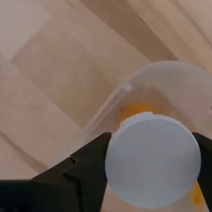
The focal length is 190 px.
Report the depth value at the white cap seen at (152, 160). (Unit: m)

0.087 meters.

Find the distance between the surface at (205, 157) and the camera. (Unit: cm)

8.0 centimeters.

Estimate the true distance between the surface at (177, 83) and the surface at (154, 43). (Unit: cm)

3.6 centimeters.

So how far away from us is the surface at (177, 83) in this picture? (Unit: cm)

14.7 centimeters.

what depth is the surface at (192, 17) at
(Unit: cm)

13.7 centimeters.

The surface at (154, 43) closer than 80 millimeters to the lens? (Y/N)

N.

